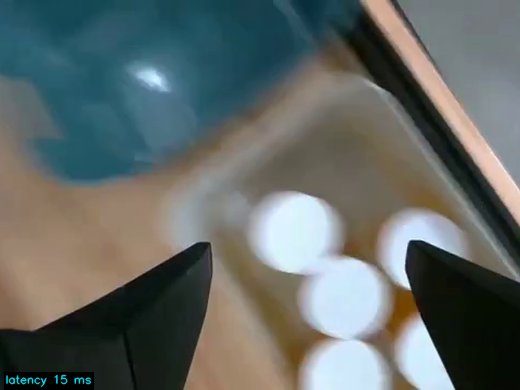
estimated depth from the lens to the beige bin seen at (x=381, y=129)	25.2 centimetres
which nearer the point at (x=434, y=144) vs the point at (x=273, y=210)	the point at (x=273, y=210)
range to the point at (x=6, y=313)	27.7 centimetres
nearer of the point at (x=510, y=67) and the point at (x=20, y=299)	the point at (x=20, y=299)
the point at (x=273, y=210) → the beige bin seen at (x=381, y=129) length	11.6 centimetres
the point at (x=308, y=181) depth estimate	25.8 centimetres
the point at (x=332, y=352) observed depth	19.8 centimetres
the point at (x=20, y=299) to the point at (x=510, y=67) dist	132.2 centimetres
